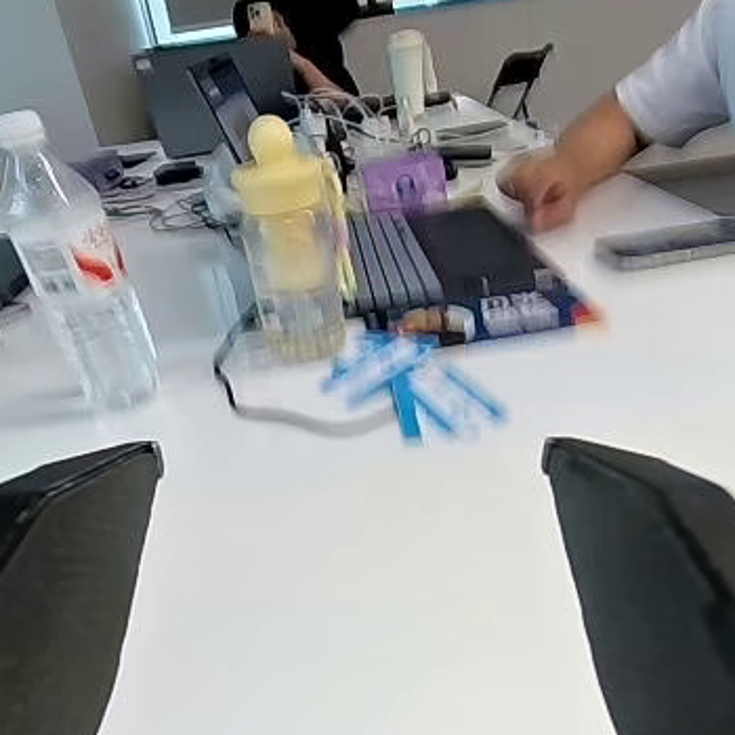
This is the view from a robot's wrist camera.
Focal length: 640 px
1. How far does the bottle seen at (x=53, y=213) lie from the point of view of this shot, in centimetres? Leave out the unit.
46.8
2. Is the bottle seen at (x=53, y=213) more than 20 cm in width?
no
